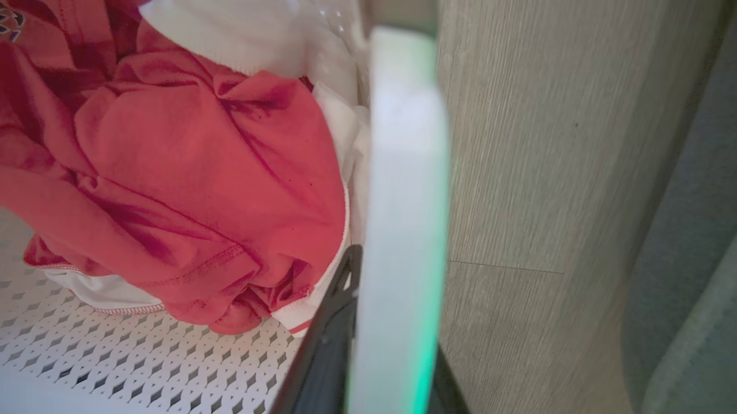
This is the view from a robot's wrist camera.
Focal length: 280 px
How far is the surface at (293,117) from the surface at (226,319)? Around 0.143 m, point to point.
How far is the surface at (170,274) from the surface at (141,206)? Around 0.041 m, point to point.
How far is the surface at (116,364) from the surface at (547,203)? Around 0.340 m, point to point.
